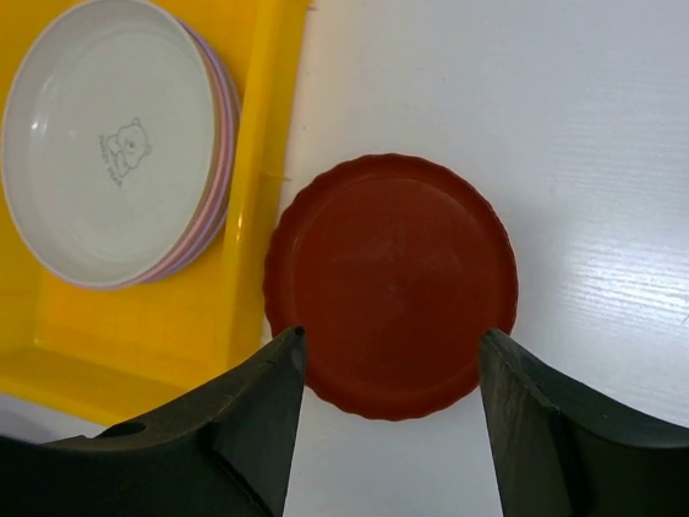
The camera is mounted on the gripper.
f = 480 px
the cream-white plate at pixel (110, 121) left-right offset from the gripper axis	Left: 20.9 centimeters
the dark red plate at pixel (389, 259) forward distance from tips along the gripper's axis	13.8 centimeters
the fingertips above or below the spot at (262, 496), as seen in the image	Above
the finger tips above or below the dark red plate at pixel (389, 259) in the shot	Below
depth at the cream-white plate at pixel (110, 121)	35.2 centimeters
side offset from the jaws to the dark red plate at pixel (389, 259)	Left: 0.3 centimeters
